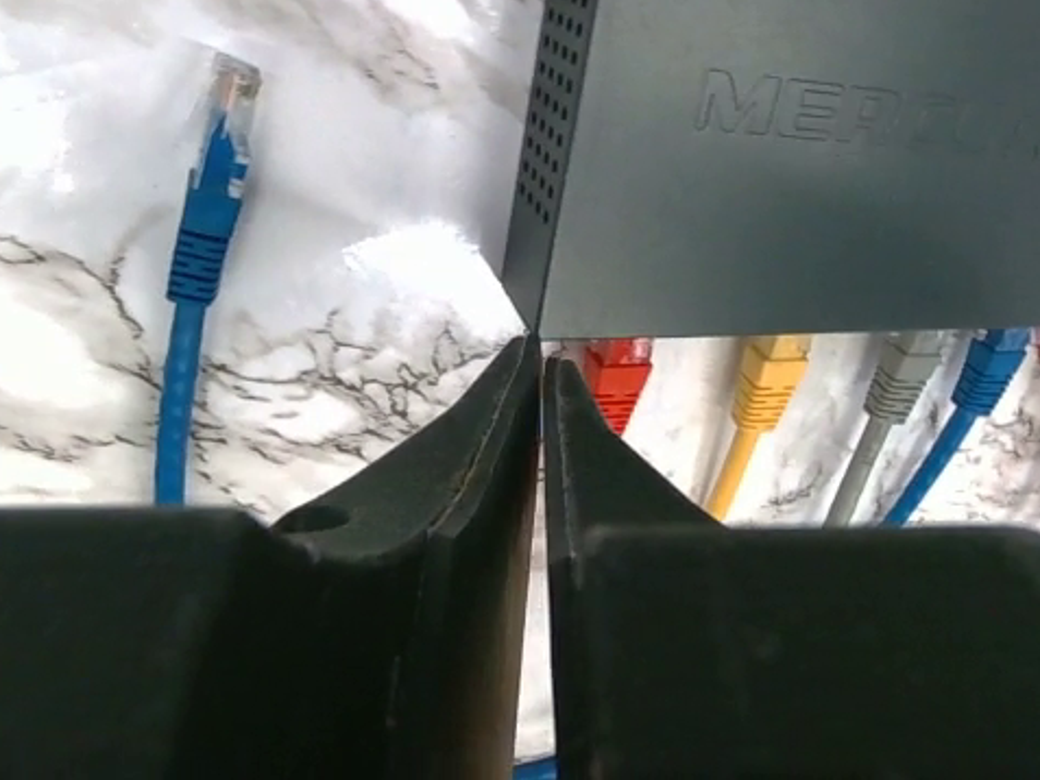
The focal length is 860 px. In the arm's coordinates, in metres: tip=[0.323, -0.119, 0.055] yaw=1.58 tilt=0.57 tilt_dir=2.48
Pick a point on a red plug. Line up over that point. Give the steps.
Red plug: pixel (615, 367)
Spot straight below the gripper: (466, 282)
Error right in the image ≈ 0.029 m
Error up in the image ≈ -0.019 m
Image right, in the arm's axes = (cos(yaw), sin(yaw)) = (cos(1.58), sin(1.58)) = (-0.009, 1.000)
Image up, in the arm's axes = (-sin(yaw), cos(yaw)) = (-1.000, -0.009)
Move = error right × image right + error up × image up = 0.029 × (-0.009, 1.000) + (-0.019) × (-1.000, -0.009) = (0.019, 0.029) m
Goal = tip + move = (0.323, -0.119) + (0.019, 0.029) = (0.342, -0.090) m
Distance to move = √(0.019² + 0.029²) = 0.035 m
Lined up already (within 0.02 m)? 0.035 ≥ 0.02, so no
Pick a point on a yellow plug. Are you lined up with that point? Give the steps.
Yellow plug: pixel (775, 358)
Spot straight below the gripper: (466, 282)
Error right in the image ≈ 0.071 m
Error up in the image ≈ -0.026 m
Image right, in the arm's axes = (cos(yaw), sin(yaw)) = (cos(1.58), sin(1.58)) = (-0.009, 1.000)
Image up, in the arm's axes = (-sin(yaw), cos(yaw)) = (-1.000, -0.009)
Move = error right × image right + error up × image up = 0.071 × (-0.009, 1.000) + (-0.026) × (-1.000, -0.009) = (0.025, 0.071) m
Goal = tip + move = (0.323, -0.119) + (0.025, 0.071) = (0.348, -0.048) m
Distance to move = √(0.025² + 0.071²) = 0.075 m
Lined up (within 0.02 m)? 0.075 ≥ 0.02, so no
